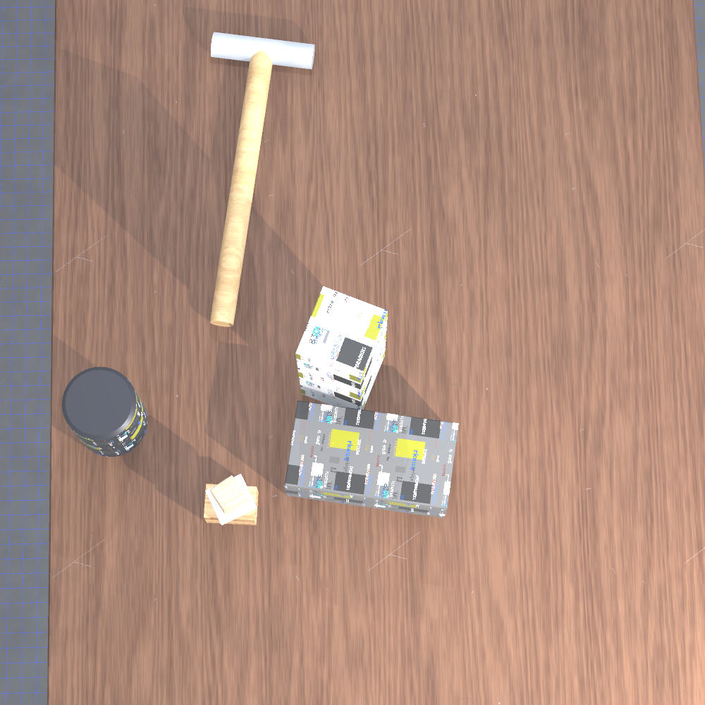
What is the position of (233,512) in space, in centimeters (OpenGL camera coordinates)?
(-11.9, -15.9, -190.7)

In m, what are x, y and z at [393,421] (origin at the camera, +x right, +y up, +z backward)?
(0.041, -0.069, -1.932)

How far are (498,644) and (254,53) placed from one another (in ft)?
2.224

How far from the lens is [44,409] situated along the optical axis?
2877 millimetres

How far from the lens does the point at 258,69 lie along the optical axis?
206.1 cm

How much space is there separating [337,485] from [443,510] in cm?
10.9

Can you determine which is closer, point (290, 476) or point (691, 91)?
point (290, 476)

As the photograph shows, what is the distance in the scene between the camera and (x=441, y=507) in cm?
191.3

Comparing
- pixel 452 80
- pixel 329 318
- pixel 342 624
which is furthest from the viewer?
pixel 452 80

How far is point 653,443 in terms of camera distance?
1998mm

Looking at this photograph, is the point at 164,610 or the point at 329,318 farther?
the point at 164,610

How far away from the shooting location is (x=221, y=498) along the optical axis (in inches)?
74.14

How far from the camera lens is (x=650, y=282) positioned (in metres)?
2.036

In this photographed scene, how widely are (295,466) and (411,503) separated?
0.122 m

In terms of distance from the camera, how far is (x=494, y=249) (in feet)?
6.705

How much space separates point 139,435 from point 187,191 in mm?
275

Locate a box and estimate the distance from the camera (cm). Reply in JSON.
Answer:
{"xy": [371, 459], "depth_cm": 192.3}

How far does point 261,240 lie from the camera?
204.6 cm

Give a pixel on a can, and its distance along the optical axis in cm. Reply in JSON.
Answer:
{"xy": [104, 412], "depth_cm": 189.5}
